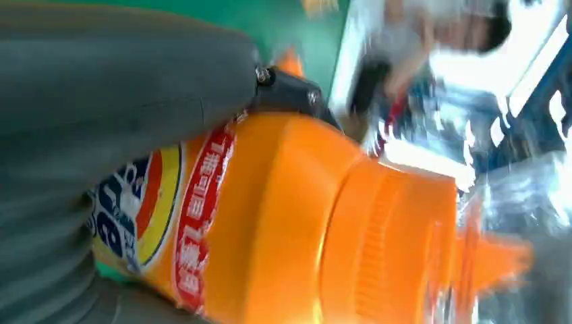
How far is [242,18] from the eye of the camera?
1.304 ft

